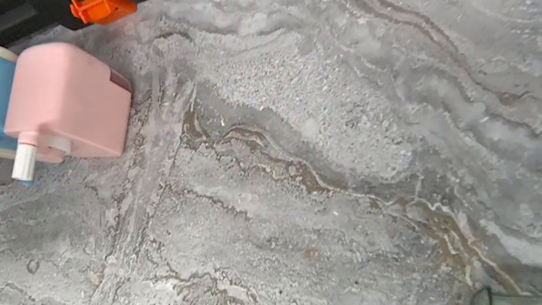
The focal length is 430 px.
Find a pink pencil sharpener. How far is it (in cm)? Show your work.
Pixel: (70, 101)
Endpoints: (8, 106), (127, 124)
Apparent size = sqrt((127 - 8)^2 + (124 - 106)^2) = 120 px
Actual size ≈ 8.5 cm
Distance from the camera = focal length * actual size / apparent size = 430 * 8.5 / 120 = 30.5 cm
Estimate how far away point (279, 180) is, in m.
0.286
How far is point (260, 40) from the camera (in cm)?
32.3
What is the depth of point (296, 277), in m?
0.264
